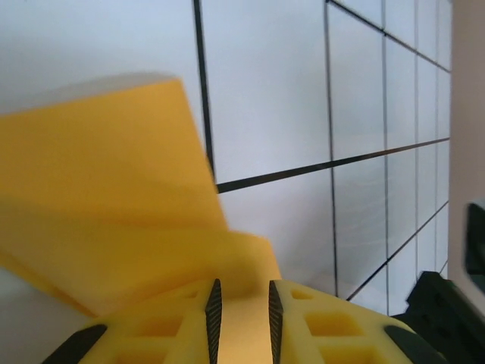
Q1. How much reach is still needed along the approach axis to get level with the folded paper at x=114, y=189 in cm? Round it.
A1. 1

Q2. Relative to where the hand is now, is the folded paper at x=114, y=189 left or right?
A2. left

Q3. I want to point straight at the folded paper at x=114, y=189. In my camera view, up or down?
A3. up

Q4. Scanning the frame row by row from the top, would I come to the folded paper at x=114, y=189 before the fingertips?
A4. yes

